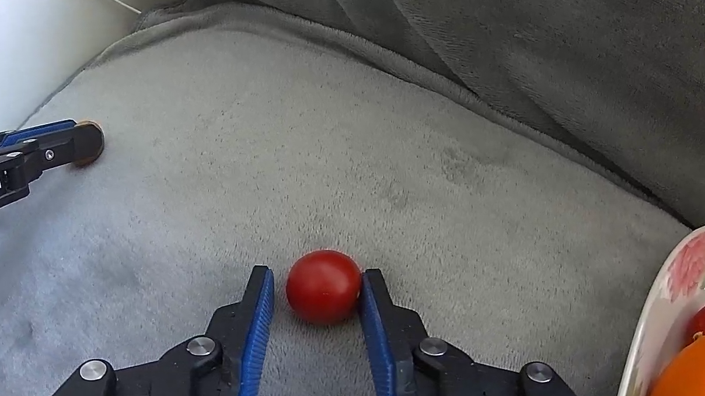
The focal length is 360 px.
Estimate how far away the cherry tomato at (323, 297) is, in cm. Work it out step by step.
Real size ≈ 2.5 cm
Edges: (323, 249), (323, 326)
Size in pixels = 326 − 249 = 77 px
Depth = focal length × real size ÷ size in pixels = 360 × 2.5 ÷ 77 = 11.7 cm
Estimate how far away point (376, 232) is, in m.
0.137
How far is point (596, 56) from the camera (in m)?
0.110
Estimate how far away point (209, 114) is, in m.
0.193
